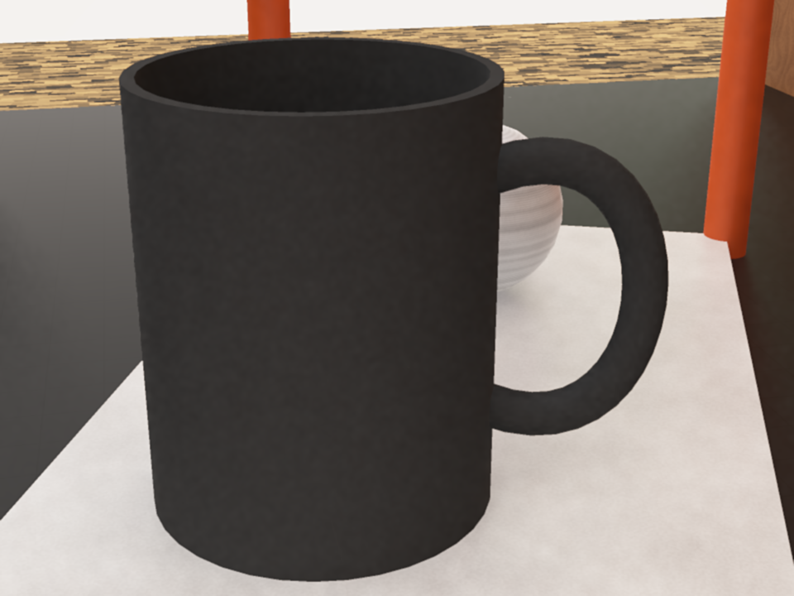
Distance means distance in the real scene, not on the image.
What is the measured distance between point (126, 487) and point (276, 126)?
0.11 metres

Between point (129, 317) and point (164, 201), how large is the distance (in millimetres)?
177

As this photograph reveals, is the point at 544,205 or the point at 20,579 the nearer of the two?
the point at 20,579

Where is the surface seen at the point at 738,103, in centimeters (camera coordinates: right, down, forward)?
(12.2, -7.0, 44.0)

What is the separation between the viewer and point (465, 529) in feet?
0.90

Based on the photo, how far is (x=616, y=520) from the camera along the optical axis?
28.2 cm

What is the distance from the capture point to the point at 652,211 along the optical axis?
0.840 ft

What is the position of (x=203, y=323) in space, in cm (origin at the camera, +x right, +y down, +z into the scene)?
(-3.8, 0.5, 24.3)

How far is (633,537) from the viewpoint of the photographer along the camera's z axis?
275mm

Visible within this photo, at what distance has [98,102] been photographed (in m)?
3.84

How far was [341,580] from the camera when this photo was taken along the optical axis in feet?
0.85

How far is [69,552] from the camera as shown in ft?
0.88

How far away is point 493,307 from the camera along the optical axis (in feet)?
0.88

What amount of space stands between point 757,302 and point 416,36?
4.62 metres

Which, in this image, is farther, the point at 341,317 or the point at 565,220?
the point at 565,220

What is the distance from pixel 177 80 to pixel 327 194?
70 millimetres

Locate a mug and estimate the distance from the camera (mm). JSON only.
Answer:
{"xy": [345, 296], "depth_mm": 236}

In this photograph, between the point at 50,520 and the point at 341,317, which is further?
the point at 50,520
